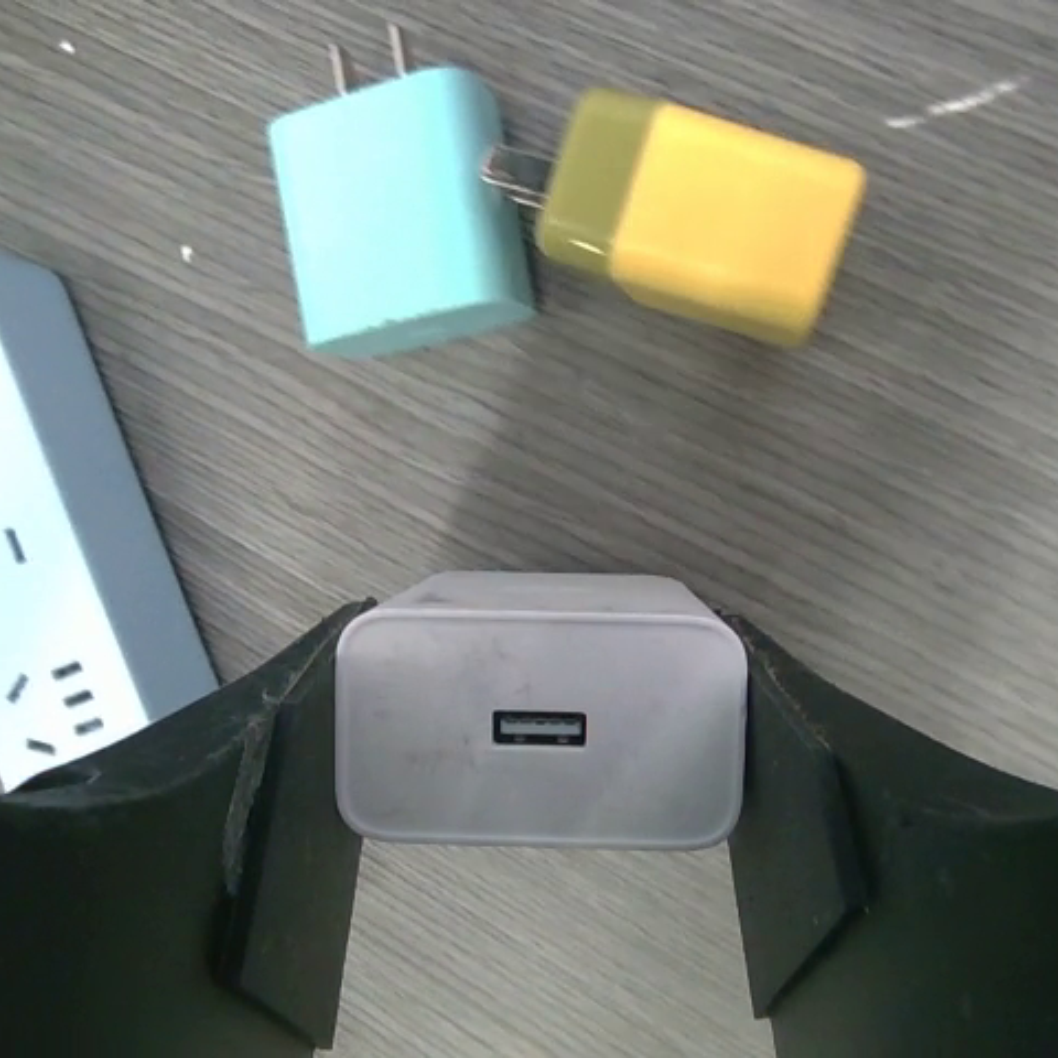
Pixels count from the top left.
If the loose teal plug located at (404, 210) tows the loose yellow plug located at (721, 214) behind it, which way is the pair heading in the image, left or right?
left

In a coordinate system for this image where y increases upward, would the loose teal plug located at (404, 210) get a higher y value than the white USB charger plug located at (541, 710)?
yes

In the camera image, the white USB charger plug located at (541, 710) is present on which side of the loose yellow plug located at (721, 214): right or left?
left

